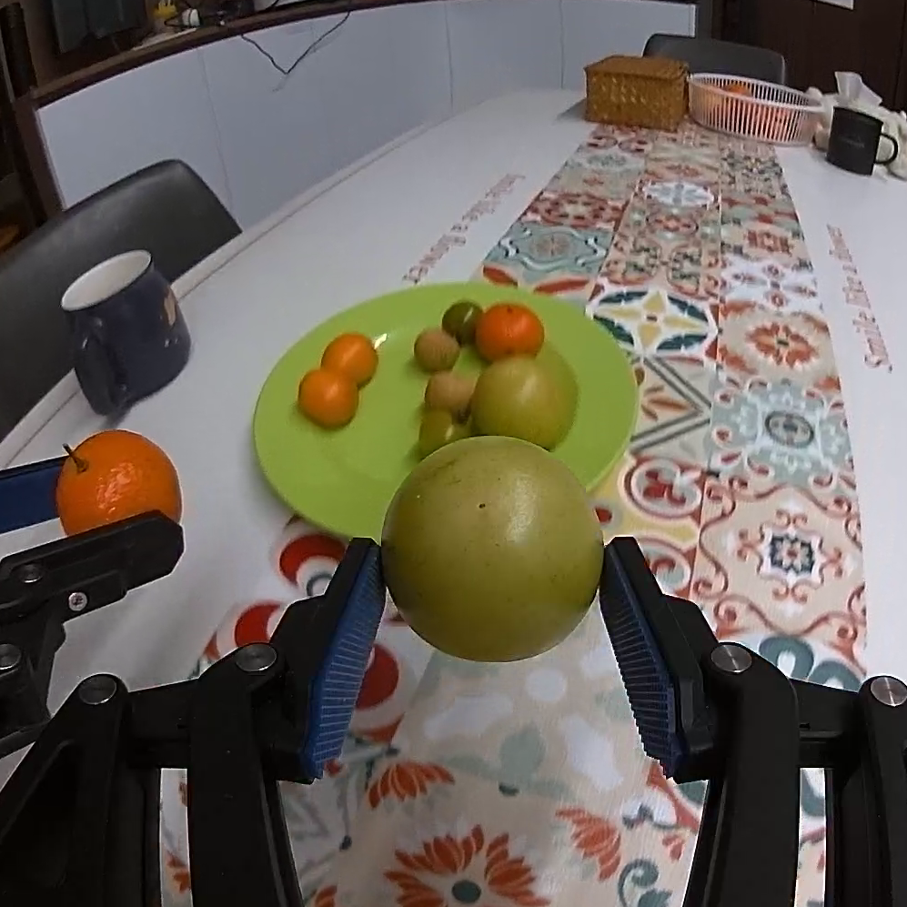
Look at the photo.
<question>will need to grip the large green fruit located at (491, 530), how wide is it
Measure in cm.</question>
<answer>4.3 centimeters</answer>
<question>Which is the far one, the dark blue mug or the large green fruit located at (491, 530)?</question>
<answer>The dark blue mug</answer>
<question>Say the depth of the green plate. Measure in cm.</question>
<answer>27.8 centimeters</answer>
